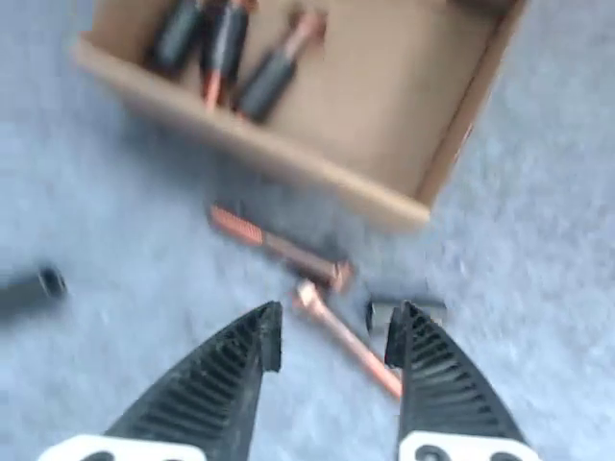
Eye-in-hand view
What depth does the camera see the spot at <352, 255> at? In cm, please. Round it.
In camera coordinates, the spot at <352, 255> has a depth of 21 cm.

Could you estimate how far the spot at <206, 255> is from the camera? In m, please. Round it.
In this image, the depth of the spot at <206, 255> is roughly 0.20 m.

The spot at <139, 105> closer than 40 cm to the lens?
Yes

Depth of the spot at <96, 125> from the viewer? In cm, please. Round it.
From where the picture was taken, the spot at <96, 125> is about 21 cm away.

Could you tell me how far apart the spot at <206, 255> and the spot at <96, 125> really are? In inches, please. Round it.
Going straight from the spot at <206, 255> to the spot at <96, 125> covers 3 in.

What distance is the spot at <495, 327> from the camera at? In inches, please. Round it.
The depth of the spot at <495, 327> is 8 in.

